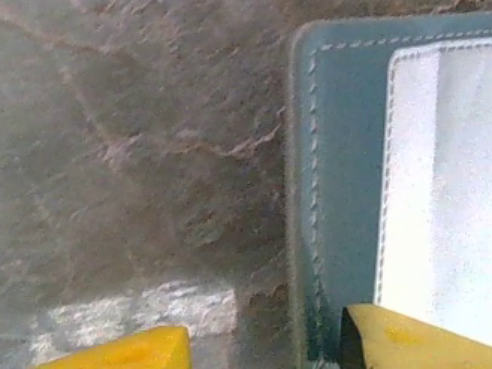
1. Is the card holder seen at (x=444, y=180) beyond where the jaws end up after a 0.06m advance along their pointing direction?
nope
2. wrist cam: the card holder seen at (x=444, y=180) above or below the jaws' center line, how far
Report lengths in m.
0.006m up
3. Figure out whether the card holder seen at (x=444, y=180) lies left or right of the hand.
right
